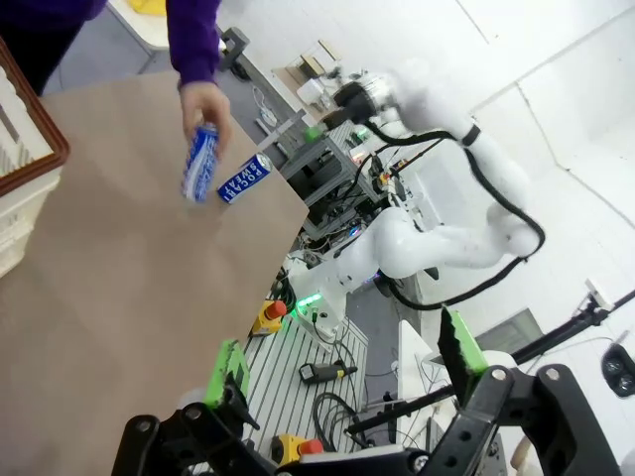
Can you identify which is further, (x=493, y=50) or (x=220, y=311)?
(x=493, y=50)

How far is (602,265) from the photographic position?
2484 millimetres

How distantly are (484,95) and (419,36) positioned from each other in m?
1.01

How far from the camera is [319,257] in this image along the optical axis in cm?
275.4

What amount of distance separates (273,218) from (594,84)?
179.98 inches

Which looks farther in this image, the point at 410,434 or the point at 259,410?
the point at 410,434

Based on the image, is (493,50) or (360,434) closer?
(360,434)

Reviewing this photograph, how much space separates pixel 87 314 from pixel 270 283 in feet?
1.40

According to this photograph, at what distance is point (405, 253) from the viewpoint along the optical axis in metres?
0.87

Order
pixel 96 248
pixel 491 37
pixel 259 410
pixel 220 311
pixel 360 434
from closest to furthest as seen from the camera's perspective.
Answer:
pixel 96 248, pixel 220 311, pixel 259 410, pixel 360 434, pixel 491 37

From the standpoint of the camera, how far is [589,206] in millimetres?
3015

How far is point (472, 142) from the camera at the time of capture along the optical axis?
73.8 centimetres

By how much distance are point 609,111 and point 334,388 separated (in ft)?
15.77

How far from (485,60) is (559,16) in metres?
1.18

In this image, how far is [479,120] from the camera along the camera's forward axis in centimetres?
377.3

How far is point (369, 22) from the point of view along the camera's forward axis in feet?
11.15

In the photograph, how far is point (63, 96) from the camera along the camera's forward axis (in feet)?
1.68

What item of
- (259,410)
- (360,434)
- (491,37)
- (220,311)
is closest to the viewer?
(220,311)

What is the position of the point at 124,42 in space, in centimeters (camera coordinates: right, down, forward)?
(-157.6, -163.5, 228.7)

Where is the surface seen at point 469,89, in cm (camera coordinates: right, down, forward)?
(172.2, -176.3, 360.7)

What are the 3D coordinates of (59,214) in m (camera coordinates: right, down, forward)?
(-0.379, -0.043, 0.427)

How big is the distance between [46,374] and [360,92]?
77.2 centimetres

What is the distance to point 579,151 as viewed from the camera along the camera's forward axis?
363.7 centimetres
